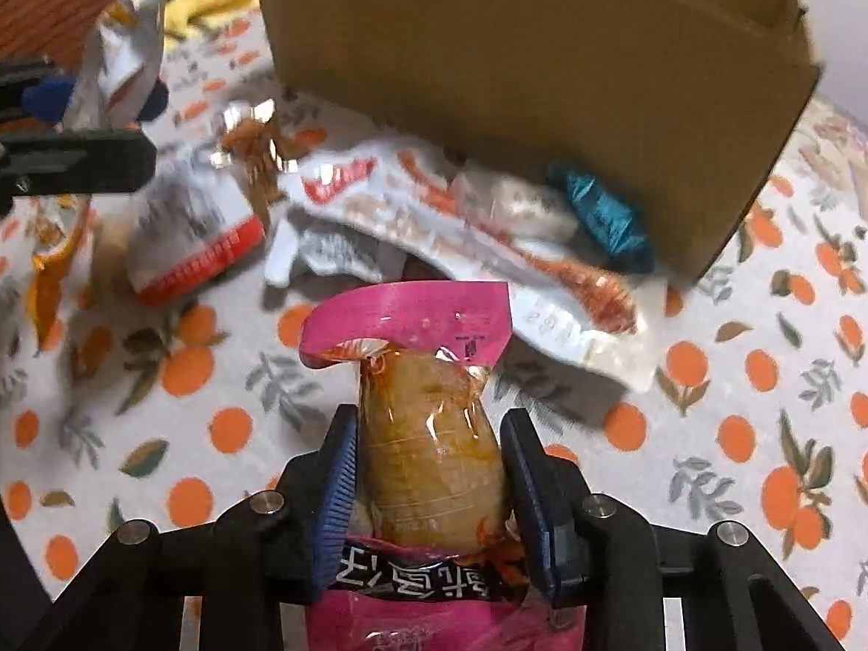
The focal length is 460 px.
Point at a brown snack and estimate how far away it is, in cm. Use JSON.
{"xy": [432, 472], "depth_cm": 8.9}
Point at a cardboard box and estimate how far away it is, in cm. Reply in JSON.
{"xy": [522, 34], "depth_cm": 16.0}
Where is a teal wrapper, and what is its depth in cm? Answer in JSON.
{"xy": [613, 224], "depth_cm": 18.1}
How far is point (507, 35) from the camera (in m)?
0.165
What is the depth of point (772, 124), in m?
0.117
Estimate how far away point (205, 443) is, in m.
0.155
